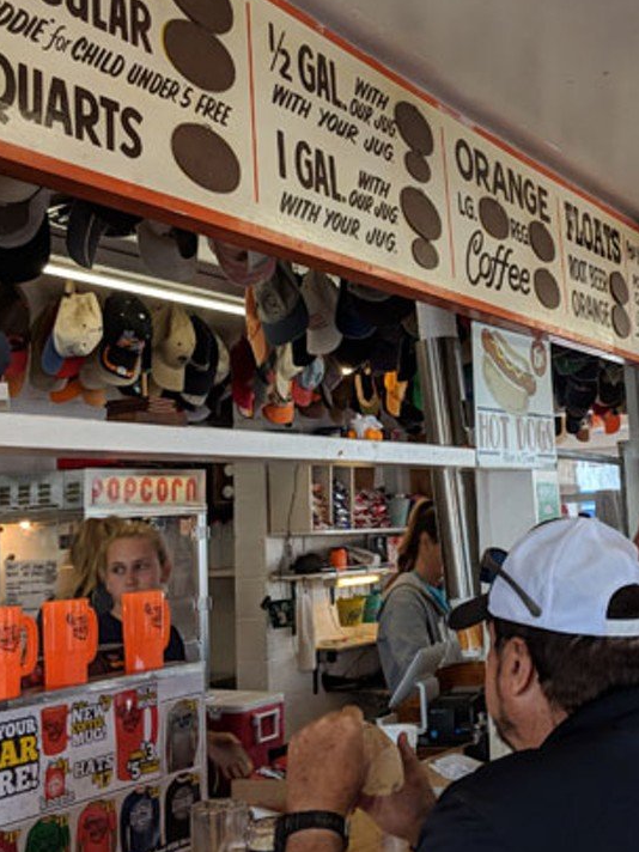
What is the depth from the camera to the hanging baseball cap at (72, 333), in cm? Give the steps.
Edges: (89, 291), (62, 377)
Physical span parallel to the image plane ~ 36.8 cm
Span in pixels = sqrt((89 - 62)**2 + (377 - 291)**2) = 90 px
Focal length ~ 1200 px
Distance from the camera = focal length * physical span / span in pixels = 1200 * 36.8 / 90 = 490.7 cm
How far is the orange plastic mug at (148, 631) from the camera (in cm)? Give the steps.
Edges: (144, 590), (149, 670)
Physical span parallel to the image plane ~ 21.3 cm
Span in pixels = sqrt((149 - 144)**2 + (670 - 590)**2) = 80 px
Distance from the camera = focal length * physical span / span in pixels = 1200 * 21.3 / 80 = 319.5 cm
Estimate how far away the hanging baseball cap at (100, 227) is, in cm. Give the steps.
Edges: (63, 221), (142, 222)
Physical span parallel to the image plane ~ 20.9 cm
Span in pixels = sqrt((142 - 63)**2 + (222 - 221)**2) = 79 px
Distance from the camera = focal length * physical span / span in pixels = 1200 * 20.9 / 79 = 317.5 cm
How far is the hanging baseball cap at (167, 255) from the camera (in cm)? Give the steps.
Edges: (167, 224), (167, 279)
Physical span parallel to the image plane ~ 16.6 cm
Span in pixels = 279 - 224 = 55 px
Distance from the camera = focal length * physical span / span in pixels = 1200 * 16.6 / 55 = 362.2 cm
